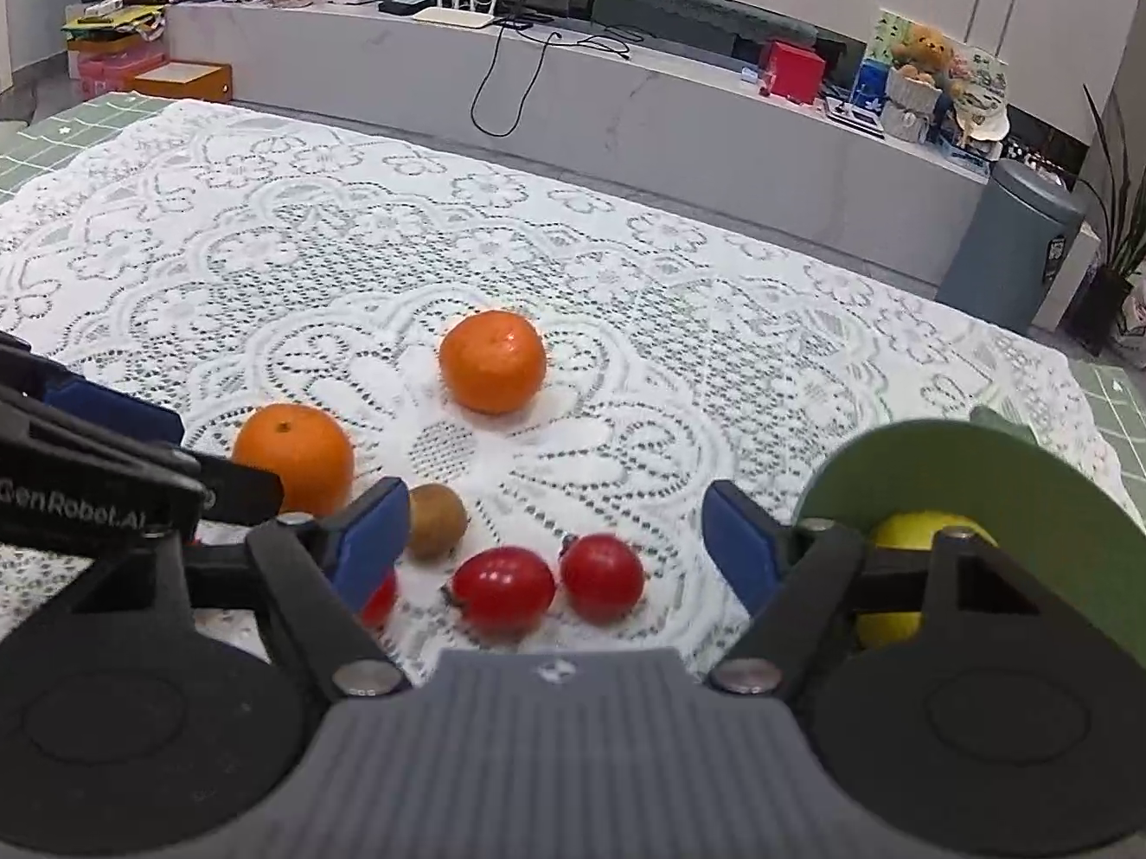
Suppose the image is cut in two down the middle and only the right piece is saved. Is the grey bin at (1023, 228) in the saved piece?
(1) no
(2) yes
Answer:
(2) yes
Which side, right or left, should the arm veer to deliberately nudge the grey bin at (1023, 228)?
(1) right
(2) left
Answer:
(1) right
